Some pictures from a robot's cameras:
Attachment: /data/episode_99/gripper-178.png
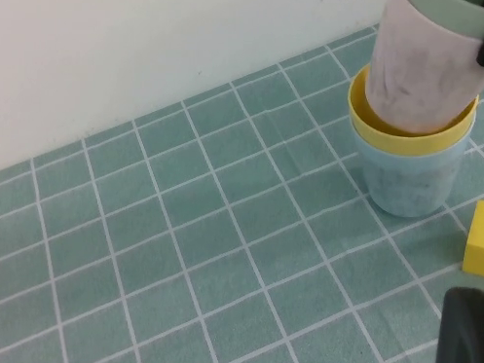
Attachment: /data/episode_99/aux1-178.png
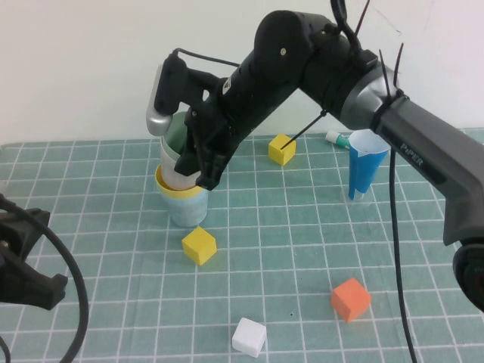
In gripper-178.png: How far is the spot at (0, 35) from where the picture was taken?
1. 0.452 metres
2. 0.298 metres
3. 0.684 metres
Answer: 1
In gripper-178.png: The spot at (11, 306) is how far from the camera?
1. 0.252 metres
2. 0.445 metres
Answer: 2
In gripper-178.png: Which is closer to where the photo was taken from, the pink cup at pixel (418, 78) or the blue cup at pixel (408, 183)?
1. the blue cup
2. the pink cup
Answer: 2
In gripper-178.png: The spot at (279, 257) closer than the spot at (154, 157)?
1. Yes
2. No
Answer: 1
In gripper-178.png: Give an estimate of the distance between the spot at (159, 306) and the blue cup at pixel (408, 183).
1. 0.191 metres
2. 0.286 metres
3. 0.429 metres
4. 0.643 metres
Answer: 1
